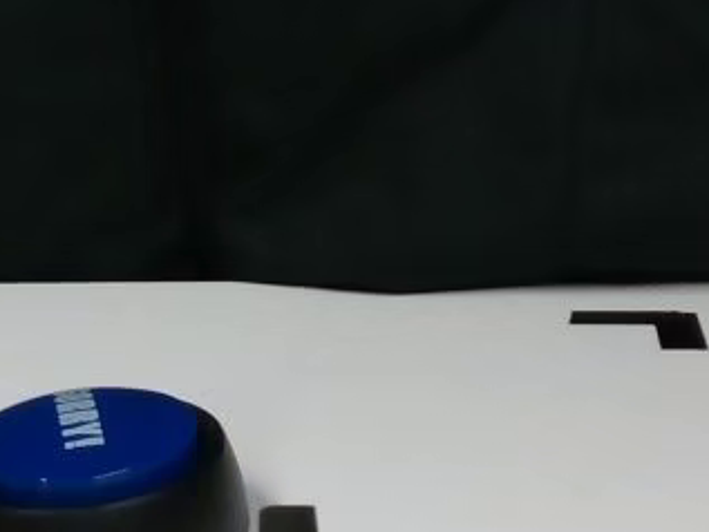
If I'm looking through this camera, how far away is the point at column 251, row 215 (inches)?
23.3 in.
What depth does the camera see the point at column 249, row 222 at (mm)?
It's about 592 mm away.
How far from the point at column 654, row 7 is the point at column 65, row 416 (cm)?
It comes to 28.3 cm.
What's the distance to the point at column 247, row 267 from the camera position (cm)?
That's 59.9 cm.
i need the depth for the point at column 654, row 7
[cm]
It's 52.2 cm away.
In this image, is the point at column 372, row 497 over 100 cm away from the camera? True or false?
false
